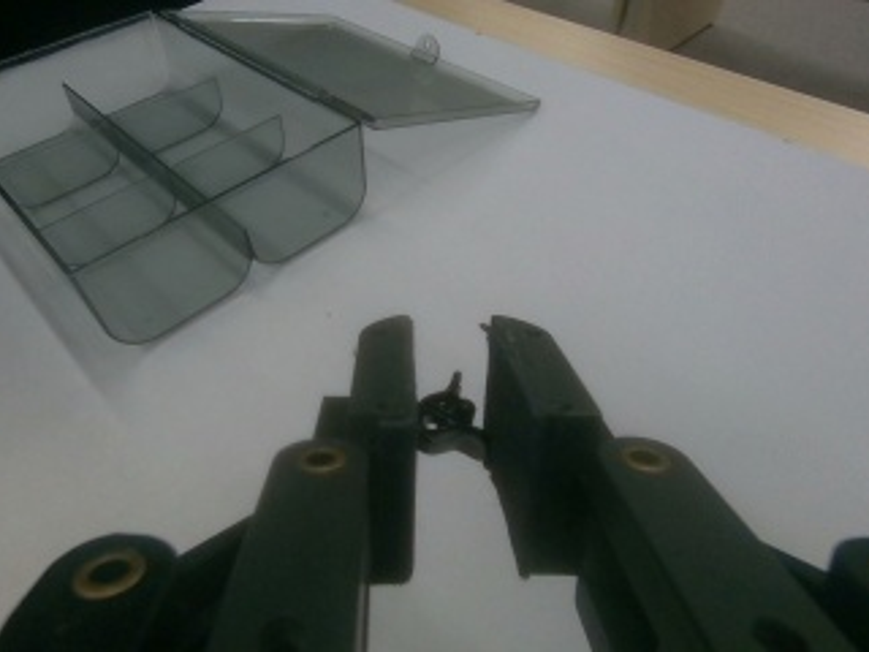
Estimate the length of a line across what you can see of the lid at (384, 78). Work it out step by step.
True size ~ 17.0 cm
Endpoints: (211, 43), (530, 109)
Apparent size = sqrt((530 - 211)**2 + (109 - 43)**2) = 326 px
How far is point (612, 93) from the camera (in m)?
0.333
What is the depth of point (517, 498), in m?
0.080
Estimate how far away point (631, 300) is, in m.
0.229
